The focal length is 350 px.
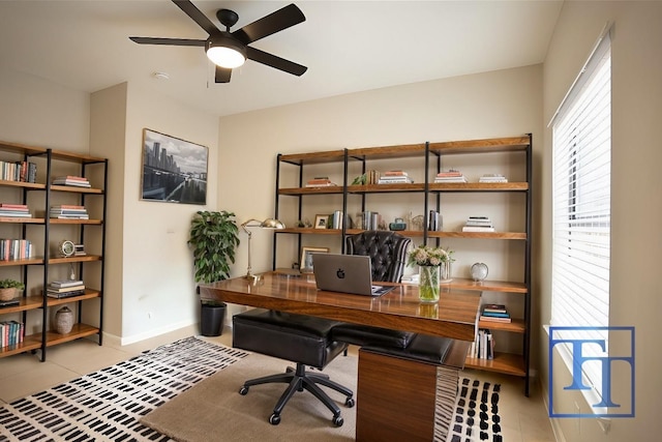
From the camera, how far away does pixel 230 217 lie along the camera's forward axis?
4.49m

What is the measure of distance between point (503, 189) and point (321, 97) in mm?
2177

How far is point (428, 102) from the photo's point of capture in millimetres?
3365

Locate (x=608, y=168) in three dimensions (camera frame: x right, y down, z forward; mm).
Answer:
(1166, -222, 1452)

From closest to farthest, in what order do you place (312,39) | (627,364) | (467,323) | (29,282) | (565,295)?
(627,364)
(467,323)
(565,295)
(312,39)
(29,282)

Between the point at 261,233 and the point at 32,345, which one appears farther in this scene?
the point at 261,233

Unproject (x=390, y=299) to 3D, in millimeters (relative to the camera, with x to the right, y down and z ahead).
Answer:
(338, 446, 1962)

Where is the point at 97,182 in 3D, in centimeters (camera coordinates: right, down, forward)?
(-252, -41, 374)

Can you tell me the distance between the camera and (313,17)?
237 centimetres

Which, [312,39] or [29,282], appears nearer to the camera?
[312,39]

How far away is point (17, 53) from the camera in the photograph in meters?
2.95

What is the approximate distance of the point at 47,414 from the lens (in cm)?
225

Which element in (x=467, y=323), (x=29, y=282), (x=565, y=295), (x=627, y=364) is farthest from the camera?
(x=29, y=282)

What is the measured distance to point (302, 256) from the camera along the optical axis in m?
3.91

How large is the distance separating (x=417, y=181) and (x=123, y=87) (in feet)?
10.3

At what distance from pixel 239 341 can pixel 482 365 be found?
1939 millimetres

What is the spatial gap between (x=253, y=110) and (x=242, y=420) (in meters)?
3.46

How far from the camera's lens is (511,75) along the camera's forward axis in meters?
3.04

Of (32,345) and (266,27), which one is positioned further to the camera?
(32,345)

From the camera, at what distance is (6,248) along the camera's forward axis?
305cm

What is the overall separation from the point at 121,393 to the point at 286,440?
1.37 m

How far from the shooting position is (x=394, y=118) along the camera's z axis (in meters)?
3.52

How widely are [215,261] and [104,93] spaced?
2158 millimetres
